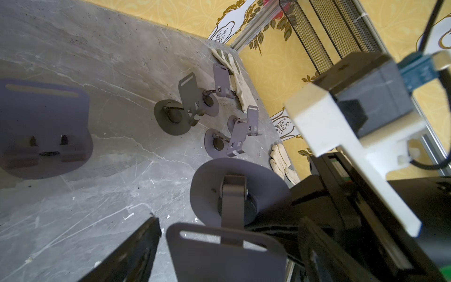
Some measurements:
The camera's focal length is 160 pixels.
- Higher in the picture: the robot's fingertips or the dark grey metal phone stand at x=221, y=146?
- The dark grey metal phone stand at x=221, y=146.
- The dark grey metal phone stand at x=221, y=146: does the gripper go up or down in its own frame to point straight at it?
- Down.
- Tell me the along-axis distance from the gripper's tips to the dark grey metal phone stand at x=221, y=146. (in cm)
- 29.6 centimetres.
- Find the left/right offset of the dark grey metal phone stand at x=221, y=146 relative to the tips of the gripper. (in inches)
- 0.5 inches left.
